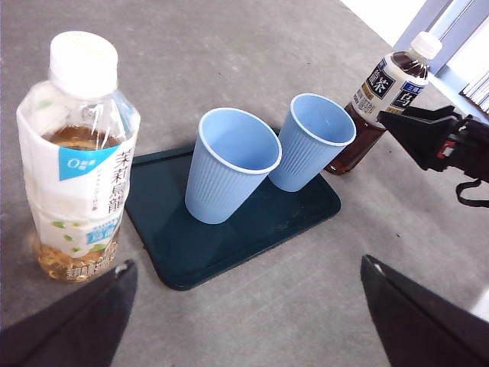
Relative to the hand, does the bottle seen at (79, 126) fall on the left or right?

left

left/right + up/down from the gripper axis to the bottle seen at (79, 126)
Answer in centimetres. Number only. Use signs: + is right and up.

[-9.2, 3.5]

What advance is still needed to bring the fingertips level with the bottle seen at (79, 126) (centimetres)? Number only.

7.9

